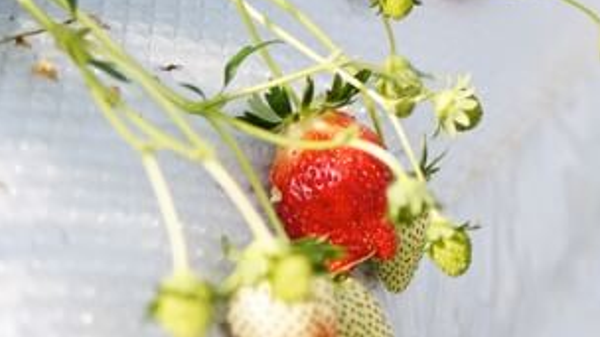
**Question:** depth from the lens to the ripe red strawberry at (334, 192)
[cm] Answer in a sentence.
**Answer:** Measured from the camera, the ripe red strawberry at (334, 192) is 56.5 centimetres away.

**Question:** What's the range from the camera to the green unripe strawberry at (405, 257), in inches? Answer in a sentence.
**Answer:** The depth of the green unripe strawberry at (405, 257) is 23.7 inches.

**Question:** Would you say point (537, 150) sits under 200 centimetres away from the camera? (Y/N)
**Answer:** Y

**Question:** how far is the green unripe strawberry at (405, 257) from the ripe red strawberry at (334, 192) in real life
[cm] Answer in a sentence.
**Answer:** The distance of the ripe red strawberry at (334, 192) from the green unripe strawberry at (405, 257) is about 4.5 centimetres.

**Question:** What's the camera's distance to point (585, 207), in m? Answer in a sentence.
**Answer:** Point (585, 207) has a depth from the camera of 0.748 metres.

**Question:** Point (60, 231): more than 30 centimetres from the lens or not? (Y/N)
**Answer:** Y

